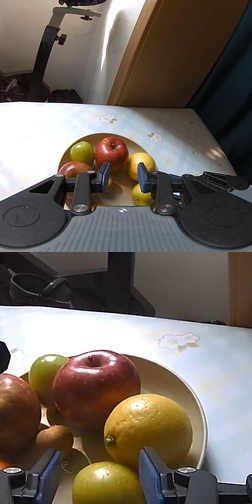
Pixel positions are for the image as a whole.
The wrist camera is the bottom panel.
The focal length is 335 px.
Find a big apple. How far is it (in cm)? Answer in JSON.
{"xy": [96, 389], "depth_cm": 24.5}
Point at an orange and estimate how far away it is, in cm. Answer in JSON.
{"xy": [148, 430], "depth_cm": 20.2}
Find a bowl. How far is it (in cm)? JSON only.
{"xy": [193, 398], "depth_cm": 25.6}
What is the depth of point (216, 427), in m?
0.263
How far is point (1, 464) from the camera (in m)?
0.235
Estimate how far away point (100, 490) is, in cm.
18.9
